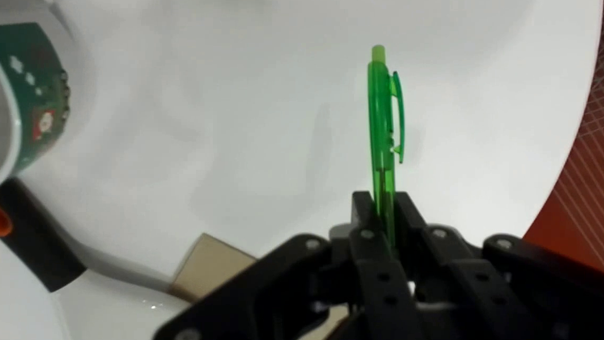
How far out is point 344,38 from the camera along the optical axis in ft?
0.832

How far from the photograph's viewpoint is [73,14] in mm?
252

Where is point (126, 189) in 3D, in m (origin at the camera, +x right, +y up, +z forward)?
(-0.137, -0.015, 0.307)

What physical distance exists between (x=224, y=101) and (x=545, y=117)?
0.228 m

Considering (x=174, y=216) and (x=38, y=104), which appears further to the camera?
(x=174, y=216)

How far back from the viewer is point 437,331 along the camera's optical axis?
0.086m

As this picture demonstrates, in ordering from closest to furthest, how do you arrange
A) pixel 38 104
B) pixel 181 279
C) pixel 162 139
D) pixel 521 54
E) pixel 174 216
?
pixel 38 104, pixel 521 54, pixel 162 139, pixel 174 216, pixel 181 279

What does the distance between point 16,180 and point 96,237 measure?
7.3 centimetres

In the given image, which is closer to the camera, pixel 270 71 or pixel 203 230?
pixel 270 71

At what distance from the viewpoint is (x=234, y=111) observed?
27.7 cm

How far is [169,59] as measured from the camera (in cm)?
26.2

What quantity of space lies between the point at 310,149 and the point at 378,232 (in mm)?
166

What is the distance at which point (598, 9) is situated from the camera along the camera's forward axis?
0.242m

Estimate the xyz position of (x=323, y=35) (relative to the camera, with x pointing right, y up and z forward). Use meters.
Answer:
(0.014, 0.088, 0.253)

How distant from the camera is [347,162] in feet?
0.960

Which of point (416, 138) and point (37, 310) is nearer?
point (416, 138)

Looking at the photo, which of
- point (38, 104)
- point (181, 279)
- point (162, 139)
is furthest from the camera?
point (181, 279)

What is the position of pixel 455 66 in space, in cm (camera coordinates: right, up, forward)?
(10.3, 6.9, 26.0)

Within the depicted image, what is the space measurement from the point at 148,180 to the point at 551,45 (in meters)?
0.301

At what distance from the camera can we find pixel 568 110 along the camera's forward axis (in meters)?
0.271

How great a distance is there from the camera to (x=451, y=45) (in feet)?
0.832

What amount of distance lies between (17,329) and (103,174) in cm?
20.4

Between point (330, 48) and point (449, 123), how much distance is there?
10.2 cm
